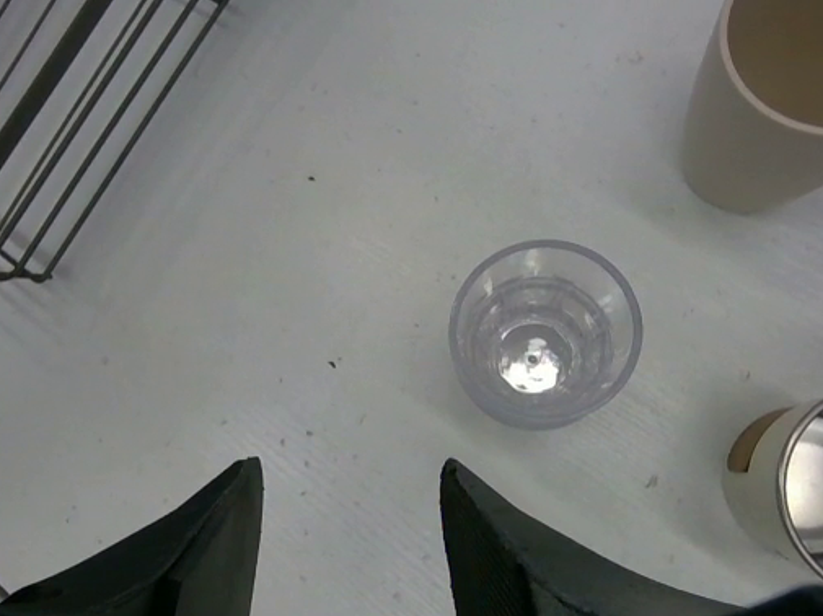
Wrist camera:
1. If the items were numbered upward starting from the bottom of the picture, which of the small tan-lined cup at (820, 465) or the beige tumbler at (773, 129) gets the larger number?
the beige tumbler
2. Turn the image a quarter turn anticlockwise: which of the small tan-lined cup at (820, 465) or the beige tumbler at (773, 129) is then nearer the left-hand edge?
the beige tumbler
3. If the camera turned away from the small tan-lined cup at (820, 465) by mistake, from which edge of the view would the small tan-lined cup at (820, 465) leave, right or left?
right
